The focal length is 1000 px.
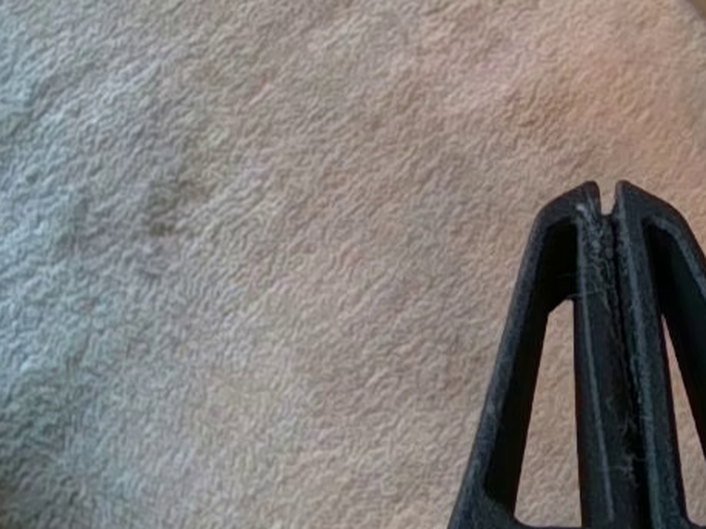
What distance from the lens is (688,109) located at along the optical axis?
681mm

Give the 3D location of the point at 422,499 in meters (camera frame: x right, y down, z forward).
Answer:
(0.048, 0.156, 0.669)

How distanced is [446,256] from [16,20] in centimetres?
34.5

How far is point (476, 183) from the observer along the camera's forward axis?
2.276ft

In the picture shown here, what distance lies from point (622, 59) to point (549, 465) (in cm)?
28.7

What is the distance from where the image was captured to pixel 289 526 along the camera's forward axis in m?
0.68

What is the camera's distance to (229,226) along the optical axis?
2.334 ft

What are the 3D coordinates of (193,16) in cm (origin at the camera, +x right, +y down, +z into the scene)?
(-10.8, -17.3, 73.8)

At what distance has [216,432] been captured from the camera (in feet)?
2.27

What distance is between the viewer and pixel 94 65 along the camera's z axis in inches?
29.19

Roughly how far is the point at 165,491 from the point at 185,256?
0.16 m

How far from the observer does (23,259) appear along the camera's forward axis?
72.8 cm

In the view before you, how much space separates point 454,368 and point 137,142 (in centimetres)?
26.8

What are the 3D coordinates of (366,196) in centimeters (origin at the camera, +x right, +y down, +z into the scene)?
(1.2, -4.6, 70.2)

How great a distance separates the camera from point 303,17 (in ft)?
2.38

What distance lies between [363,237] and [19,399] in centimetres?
25.1

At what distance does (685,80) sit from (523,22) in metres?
0.12

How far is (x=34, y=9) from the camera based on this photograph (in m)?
0.75
